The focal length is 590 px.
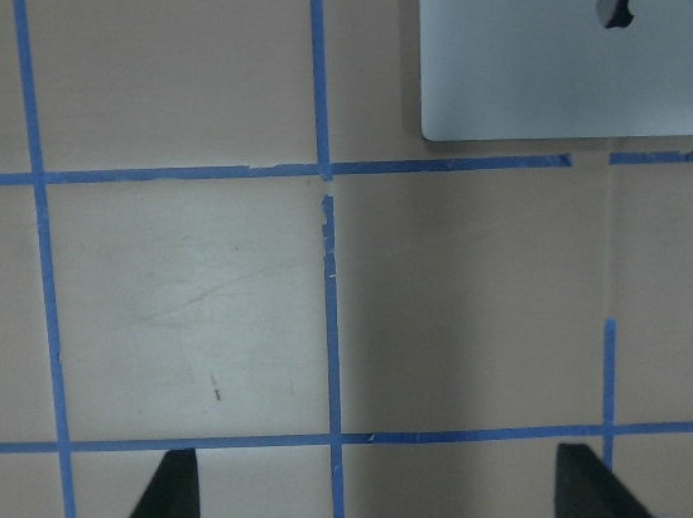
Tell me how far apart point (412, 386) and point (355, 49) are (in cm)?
29.1

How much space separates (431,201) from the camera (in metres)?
0.495

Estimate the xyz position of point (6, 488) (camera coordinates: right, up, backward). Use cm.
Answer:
(-30.6, -20.7, -52.0)

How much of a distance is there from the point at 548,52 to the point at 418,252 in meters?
0.192

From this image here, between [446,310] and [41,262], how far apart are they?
349mm

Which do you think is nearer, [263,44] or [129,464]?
[263,44]

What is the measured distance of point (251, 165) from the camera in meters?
0.486

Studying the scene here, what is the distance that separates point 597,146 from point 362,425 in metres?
0.311

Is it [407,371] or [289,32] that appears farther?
[407,371]

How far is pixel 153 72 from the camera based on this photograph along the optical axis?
0.472 m

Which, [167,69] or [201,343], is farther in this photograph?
[201,343]

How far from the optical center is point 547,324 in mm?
514

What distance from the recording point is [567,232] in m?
0.503

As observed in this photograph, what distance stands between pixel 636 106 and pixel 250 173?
32.1 cm

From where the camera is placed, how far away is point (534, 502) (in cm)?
53.8

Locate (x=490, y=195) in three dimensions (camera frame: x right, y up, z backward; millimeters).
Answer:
(121, 53, -496)

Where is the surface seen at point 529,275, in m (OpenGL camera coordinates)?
(0.157, -0.014, -0.508)

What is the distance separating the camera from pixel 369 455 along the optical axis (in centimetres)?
52.6

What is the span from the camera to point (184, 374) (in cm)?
51.0

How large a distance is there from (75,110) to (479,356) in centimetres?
40.0

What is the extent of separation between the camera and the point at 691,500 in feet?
1.780
